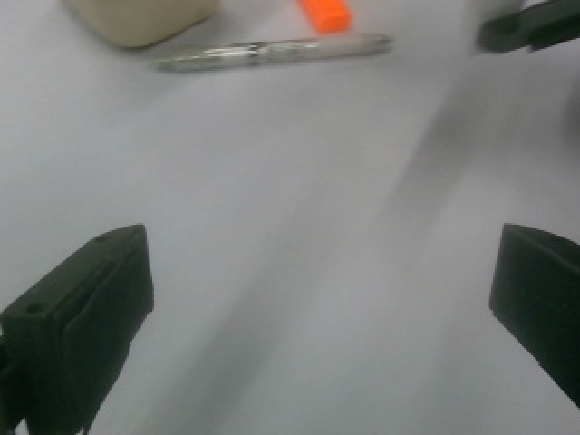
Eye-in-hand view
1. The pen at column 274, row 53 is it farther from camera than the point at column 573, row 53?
No.
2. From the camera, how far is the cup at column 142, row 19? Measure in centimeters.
20.2 centimeters.
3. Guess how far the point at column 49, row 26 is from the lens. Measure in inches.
8.7 inches.
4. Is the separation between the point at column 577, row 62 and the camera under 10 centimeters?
No.
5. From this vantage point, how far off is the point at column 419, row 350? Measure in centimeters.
16.4 centimeters.
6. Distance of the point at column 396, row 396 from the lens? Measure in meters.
0.154 meters.
